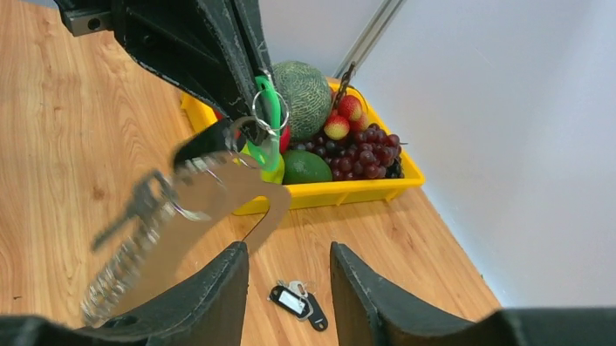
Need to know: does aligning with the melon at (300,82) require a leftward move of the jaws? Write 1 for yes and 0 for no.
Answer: 0
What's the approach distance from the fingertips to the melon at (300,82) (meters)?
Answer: Close to 0.388 meters.
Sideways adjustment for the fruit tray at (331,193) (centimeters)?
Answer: 5.9 centimeters right.
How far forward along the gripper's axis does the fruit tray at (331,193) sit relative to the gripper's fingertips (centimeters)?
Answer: 26.9 centimeters ahead.
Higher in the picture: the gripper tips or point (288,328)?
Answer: In the picture, the gripper tips appear higher than point (288,328).
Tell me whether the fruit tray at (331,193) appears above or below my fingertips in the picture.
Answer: The fruit tray at (331,193) appears above the fingertips in the picture.
